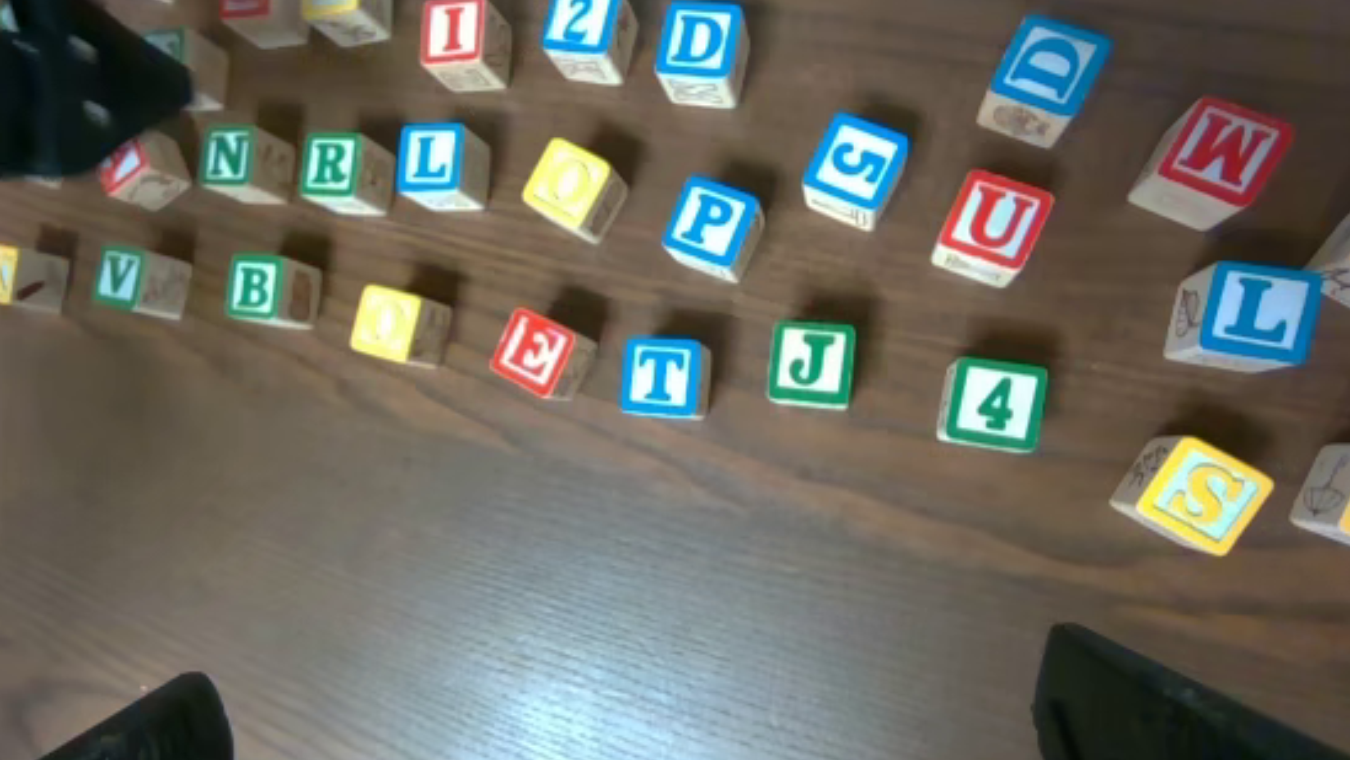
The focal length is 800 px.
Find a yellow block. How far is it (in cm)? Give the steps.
Pixel: (571, 173)
Endpoints: (548, 218), (584, 151)
Size in pixels = √((584 − 548)² + (218 − 151)²) = 76 px
Actual size ≈ 3.1 cm
Depth = focal length × actual size ÷ size in pixels = 800 × 3.1 ÷ 76 = 32.6 cm
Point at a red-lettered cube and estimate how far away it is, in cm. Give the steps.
Pixel: (992, 229)
Endpoints: (952, 211), (1033, 246)
Size in pixels = √((1033 − 952)² + (246 − 211)²) = 88 px
Actual size ≈ 3.0 cm
Depth = focal length × actual size ÷ size in pixels = 800 × 3.0 ÷ 88 = 27.3 cm
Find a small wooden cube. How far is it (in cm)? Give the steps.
Pixel: (1193, 493)
Endpoints: (1169, 536), (1216, 447)
Size in pixels = √((1216 − 1169)² + (536 − 447)²) = 101 px
Actual size ≈ 3.3 cm
Depth = focal length × actual size ÷ size in pixels = 800 × 3.3 ÷ 101 = 26.1 cm
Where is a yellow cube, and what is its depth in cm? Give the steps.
Pixel: (402, 320)
Endpoints: (358, 316), (446, 338)
Size in pixels = √((446 − 358)² + (338 − 316)²) = 91 px
Actual size ≈ 4.0 cm
Depth = focal length × actual size ÷ size in pixels = 800 × 4.0 ÷ 91 = 35.2 cm
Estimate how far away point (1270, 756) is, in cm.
6.3
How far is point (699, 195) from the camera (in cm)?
31.2
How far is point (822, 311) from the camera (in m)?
0.33
